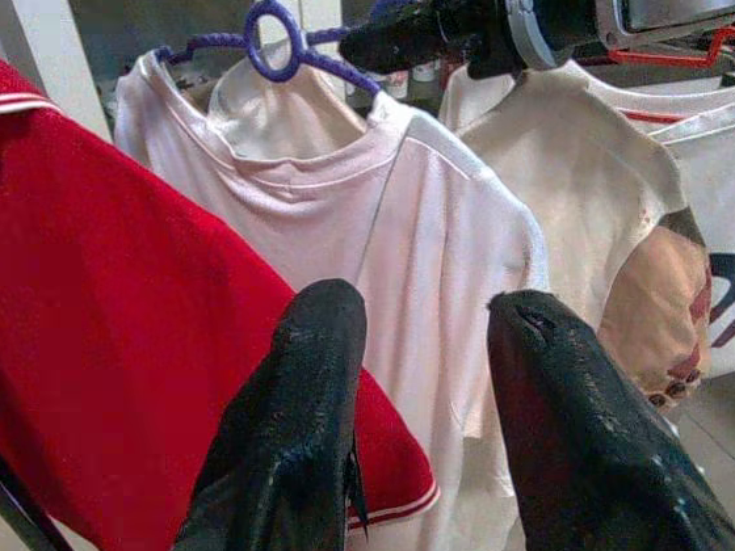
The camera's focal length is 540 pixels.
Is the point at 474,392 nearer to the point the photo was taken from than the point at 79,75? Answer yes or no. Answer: Yes.
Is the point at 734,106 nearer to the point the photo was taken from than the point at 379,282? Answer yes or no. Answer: No.
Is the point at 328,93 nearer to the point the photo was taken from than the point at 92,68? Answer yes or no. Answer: Yes.
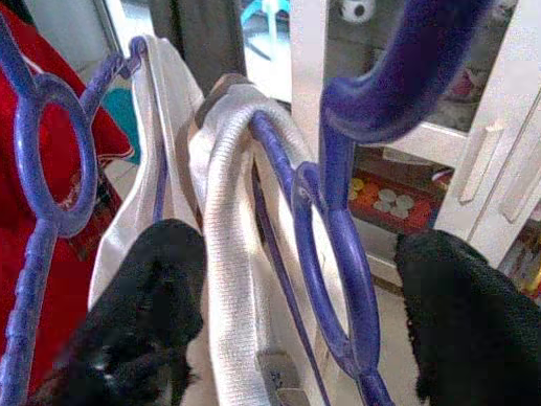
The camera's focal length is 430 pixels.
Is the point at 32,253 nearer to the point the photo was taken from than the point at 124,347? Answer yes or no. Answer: No.
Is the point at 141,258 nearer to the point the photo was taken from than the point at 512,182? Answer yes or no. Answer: Yes.
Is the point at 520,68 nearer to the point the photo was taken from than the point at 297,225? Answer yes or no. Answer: No.
